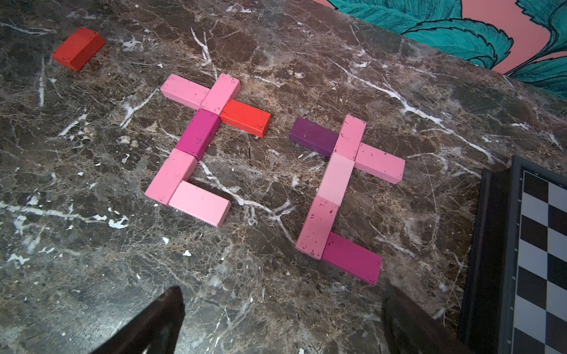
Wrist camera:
Distance (the marble table near x=92, y=270, the blocks near x=199, y=203) - 123 mm
the blocks near x=199, y=203 length estimate - 63 mm
camera depth of the marble table near x=92, y=270 - 204 mm
